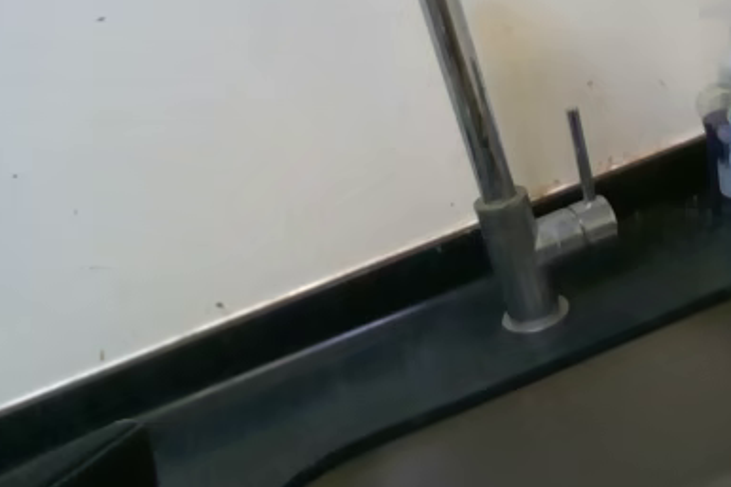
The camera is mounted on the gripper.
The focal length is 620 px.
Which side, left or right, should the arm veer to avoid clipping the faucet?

left

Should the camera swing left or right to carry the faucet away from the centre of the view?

left

